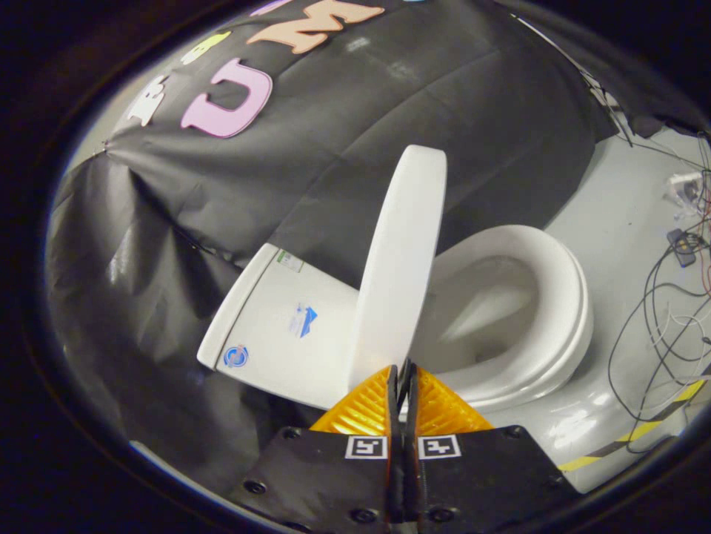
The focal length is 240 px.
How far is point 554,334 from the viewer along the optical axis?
0.619 ft

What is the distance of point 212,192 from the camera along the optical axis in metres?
0.66

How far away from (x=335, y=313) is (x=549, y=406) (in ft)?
1.93

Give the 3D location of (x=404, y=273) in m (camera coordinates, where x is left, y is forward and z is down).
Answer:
(-0.026, 0.126, 0.004)

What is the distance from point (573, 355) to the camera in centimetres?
17.1

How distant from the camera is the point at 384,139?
0.55 metres

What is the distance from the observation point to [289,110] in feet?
1.66

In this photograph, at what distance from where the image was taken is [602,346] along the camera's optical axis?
1.020 ft

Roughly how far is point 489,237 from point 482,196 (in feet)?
1.18

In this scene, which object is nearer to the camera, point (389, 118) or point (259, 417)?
point (259, 417)

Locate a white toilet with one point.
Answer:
(519, 325)

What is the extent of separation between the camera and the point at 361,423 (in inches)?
3.21

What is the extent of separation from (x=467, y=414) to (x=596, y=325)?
61.3 cm

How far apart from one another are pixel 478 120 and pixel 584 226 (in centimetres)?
52.6

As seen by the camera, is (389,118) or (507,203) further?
(507,203)

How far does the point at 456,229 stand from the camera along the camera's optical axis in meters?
0.70

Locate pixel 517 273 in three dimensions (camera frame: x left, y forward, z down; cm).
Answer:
(-25.4, 32.3, 0.9)

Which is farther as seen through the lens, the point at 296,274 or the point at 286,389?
the point at 296,274
